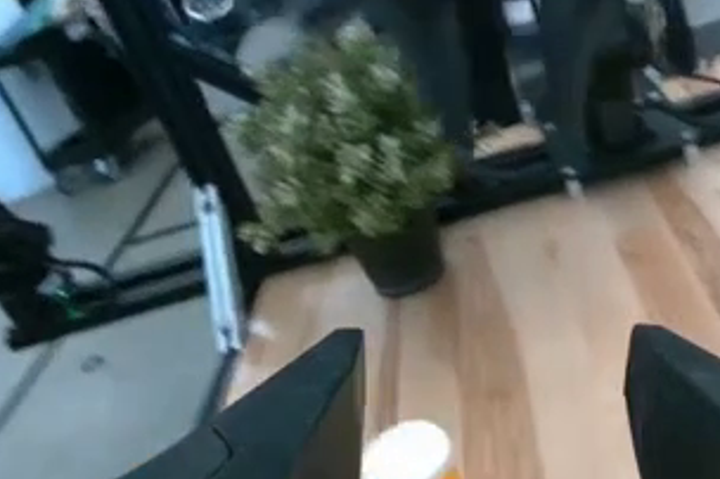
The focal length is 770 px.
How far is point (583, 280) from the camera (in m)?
0.581
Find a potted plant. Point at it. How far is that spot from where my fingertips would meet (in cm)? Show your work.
Where the fingertips would meet: at (498, 359), depth ≈ 10.9 cm
Potted plant: at (339, 138), depth ≈ 53.4 cm
Ahead = object depth − fingertip depth = 53.4 − 10.9 = 42.5 cm
Right of the fingertips ≈ -6.9 cm
Down from the fingertips ≈ -8.1 cm
Distance = √(ahead² + right² + down²) = √(42.5² + (-6.9)² + (-8.1)²) = 43.8 cm
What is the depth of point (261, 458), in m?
0.067
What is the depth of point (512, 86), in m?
1.068
